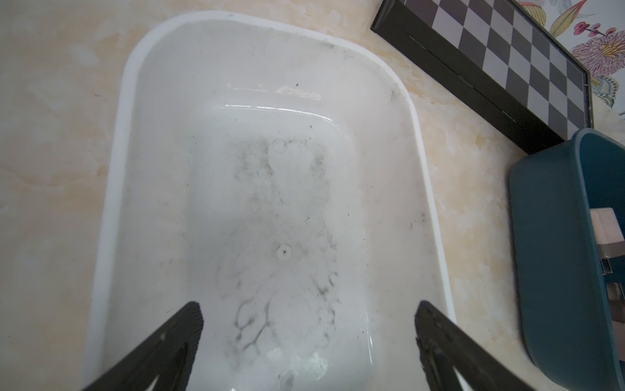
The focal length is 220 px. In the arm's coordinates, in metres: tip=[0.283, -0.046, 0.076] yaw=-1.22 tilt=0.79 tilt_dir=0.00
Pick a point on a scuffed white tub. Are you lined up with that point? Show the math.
Scuffed white tub: at (270, 213)
Spot straight below the gripper: (279, 291)
Gap right in the image: about -0.009 m
Gap up in the image: about 0.052 m
Image right, in the arm's axes = (cos(yaw), sin(yaw)) = (cos(-1.22), sin(-1.22)) = (0.344, -0.939)
Image up, in the arm's axes = (-sin(yaw), cos(yaw)) = (0.939, 0.344)
Move = gap right * image right + gap up * image up = -0.009 * (0.344, -0.939) + 0.052 * (0.939, 0.344) = (0.046, 0.026) m
Goal = tip + move = (0.283, -0.046) + (0.046, 0.026) = (0.329, -0.020) m
Distance to move = sqrt(0.046^2 + 0.026^2) = 0.053 m
Lined up (within 0.02 m)? 0.053 >= 0.02, so no
